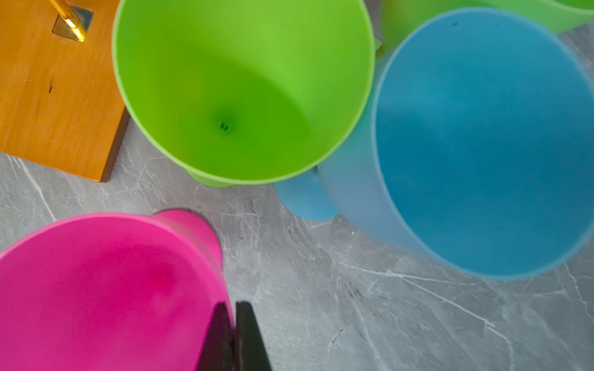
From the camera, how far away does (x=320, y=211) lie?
0.27 metres

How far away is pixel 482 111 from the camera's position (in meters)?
0.16

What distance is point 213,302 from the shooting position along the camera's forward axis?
0.501ft

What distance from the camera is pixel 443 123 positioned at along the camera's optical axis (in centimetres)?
17.5

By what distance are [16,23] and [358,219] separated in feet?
0.90

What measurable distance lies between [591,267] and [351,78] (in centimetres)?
33.9

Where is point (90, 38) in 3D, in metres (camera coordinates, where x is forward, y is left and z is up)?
(0.201, 0.160, 0.107)

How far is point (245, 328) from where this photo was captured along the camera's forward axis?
0.08 metres

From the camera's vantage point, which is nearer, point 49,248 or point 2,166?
point 49,248

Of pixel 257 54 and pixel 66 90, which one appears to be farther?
pixel 66 90

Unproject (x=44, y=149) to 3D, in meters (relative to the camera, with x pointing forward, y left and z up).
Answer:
(0.191, 0.184, 0.023)

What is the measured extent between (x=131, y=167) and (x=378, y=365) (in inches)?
9.72

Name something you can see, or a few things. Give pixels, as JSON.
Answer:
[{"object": "pink wine glass", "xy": [70, 328]}]

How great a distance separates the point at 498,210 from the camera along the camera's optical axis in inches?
5.75

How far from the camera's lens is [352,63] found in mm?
112

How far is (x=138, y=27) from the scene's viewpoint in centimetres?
9.1

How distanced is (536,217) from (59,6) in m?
0.28

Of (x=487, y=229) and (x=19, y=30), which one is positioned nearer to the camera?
(x=487, y=229)
